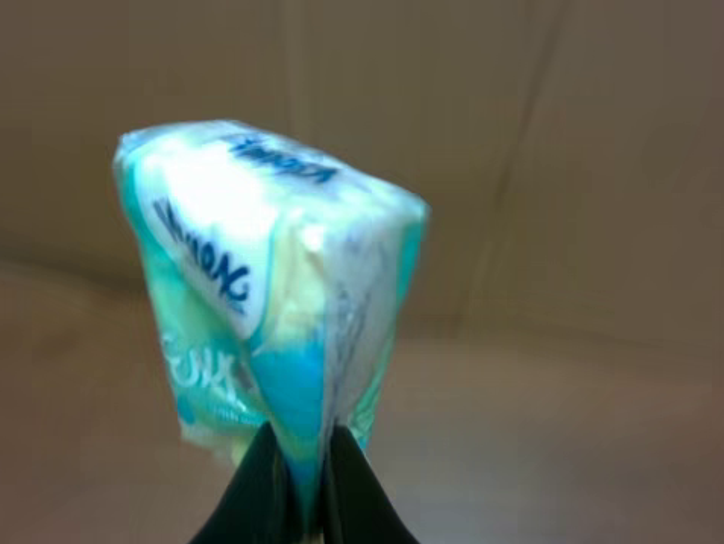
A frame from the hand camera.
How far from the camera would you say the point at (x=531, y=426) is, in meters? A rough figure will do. 0.45m.
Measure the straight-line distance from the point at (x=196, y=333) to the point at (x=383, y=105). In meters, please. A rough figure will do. 0.22m.
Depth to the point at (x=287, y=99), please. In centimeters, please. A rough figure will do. 29cm.
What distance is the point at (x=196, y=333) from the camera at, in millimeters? 106mm.
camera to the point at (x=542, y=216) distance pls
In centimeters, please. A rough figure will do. 34cm.
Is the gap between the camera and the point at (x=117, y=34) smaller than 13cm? No.
